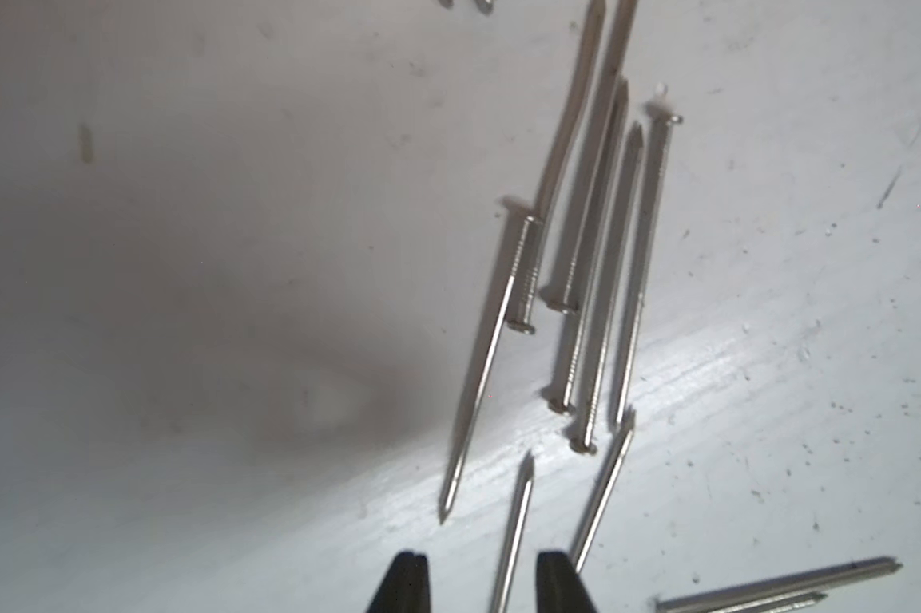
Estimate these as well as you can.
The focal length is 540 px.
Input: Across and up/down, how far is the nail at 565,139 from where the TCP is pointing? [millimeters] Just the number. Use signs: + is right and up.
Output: (17, 57)
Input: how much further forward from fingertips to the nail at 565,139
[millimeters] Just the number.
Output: 62
